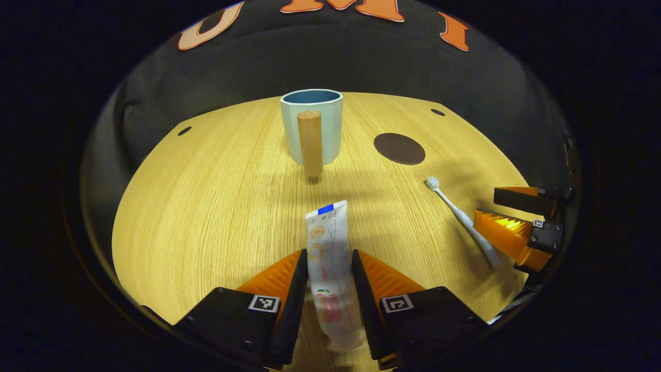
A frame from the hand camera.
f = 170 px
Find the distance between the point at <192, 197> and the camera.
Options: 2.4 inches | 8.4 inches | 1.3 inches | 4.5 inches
8.4 inches
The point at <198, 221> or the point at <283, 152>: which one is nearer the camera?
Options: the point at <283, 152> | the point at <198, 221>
the point at <198, 221>
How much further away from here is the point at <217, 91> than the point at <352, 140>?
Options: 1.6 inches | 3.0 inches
3.0 inches
